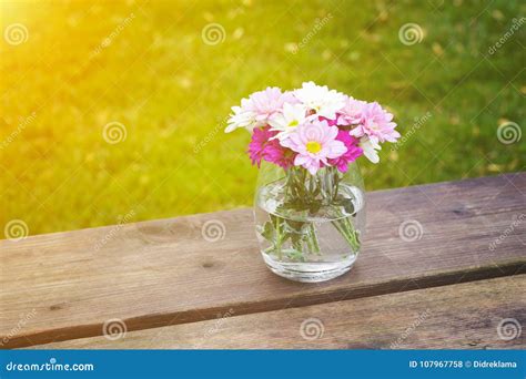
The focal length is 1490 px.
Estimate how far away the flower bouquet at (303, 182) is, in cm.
118.1
